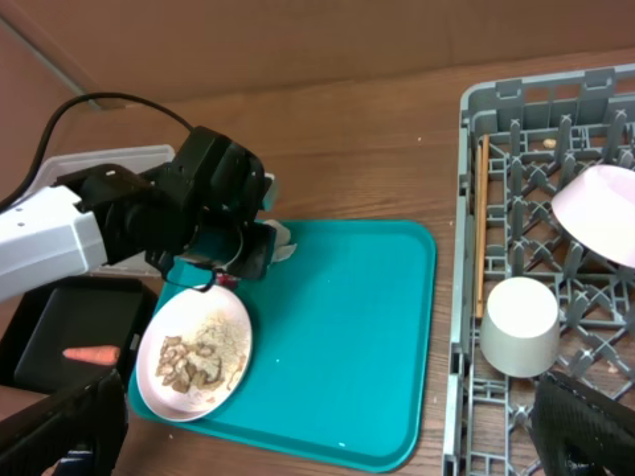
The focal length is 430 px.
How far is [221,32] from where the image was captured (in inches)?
29.51

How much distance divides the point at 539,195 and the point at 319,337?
331mm

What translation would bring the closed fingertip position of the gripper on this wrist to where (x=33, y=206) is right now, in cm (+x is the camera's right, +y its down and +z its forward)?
(-21.0, -5.7, 22.2)

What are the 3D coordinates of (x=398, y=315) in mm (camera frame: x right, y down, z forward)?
(102, 96, 531)

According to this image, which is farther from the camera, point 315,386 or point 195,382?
point 195,382

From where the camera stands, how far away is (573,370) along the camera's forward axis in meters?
0.425

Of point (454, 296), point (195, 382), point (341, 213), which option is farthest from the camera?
point (341, 213)

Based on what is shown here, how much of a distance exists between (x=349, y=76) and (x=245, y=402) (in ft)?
1.850

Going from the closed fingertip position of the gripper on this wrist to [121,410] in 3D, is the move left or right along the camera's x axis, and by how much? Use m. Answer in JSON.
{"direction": "left", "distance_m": 0.046}

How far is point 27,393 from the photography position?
0.700m

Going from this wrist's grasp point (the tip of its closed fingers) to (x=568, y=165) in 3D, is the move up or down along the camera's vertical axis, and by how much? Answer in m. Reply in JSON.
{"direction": "up", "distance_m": 0.118}

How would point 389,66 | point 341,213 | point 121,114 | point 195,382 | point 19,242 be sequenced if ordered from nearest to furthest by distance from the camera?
1. point 19,242
2. point 195,382
3. point 341,213
4. point 389,66
5. point 121,114

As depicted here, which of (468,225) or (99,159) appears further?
(99,159)

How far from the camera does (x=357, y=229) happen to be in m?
0.605

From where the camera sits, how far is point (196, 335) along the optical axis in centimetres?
61.5

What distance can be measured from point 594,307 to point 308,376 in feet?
1.099

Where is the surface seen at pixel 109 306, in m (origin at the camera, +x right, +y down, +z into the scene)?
(-0.346, 0.113, 0.720)

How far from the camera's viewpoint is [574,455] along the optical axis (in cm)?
8.0

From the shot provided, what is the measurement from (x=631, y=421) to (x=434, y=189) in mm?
553

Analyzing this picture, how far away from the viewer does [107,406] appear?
0.291 ft

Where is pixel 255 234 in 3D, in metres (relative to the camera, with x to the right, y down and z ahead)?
(-0.070, -0.004, 0.497)

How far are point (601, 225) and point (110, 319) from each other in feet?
2.282

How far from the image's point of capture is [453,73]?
687 millimetres

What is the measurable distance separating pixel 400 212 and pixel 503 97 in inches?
7.73

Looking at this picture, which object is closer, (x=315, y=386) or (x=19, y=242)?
(x=19, y=242)

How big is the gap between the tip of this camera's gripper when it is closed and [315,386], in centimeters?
45.8

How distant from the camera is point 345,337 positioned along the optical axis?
1.780 ft
